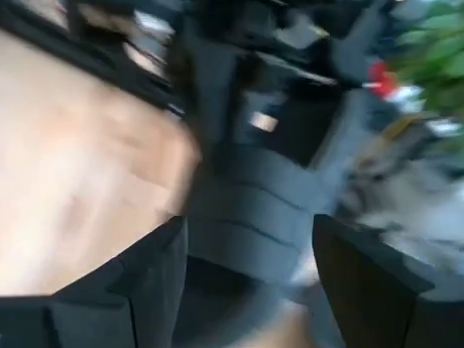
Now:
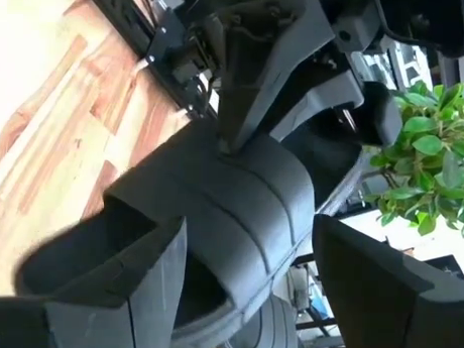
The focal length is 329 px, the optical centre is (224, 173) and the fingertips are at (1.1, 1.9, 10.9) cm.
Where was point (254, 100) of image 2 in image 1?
[200, 115]
